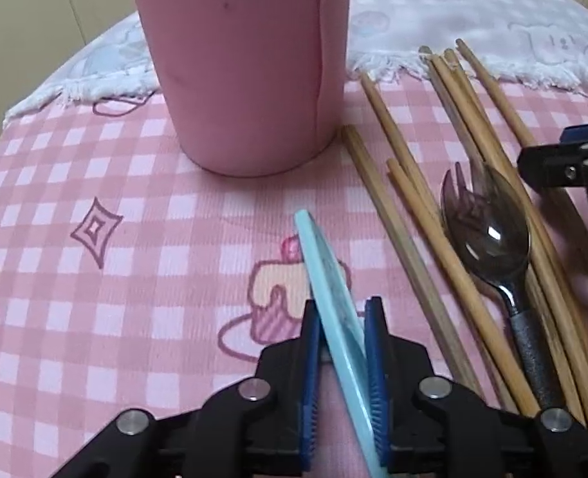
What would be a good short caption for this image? Robot gripper among utensils on checked cloth
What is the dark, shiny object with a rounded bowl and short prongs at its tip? A metal spork
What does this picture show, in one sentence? A black gripper with blue pads is at a long light blue object on a pink checked cloth, near a pink container, several wooden sticks and a dark spork.
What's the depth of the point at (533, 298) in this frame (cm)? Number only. 12.5
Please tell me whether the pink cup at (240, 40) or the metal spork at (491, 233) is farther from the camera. metal spork
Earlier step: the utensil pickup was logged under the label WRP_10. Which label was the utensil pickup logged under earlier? The utensil pickup was logged under the label WRP_10.
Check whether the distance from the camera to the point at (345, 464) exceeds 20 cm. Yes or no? No
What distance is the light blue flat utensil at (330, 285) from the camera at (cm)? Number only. 12.8
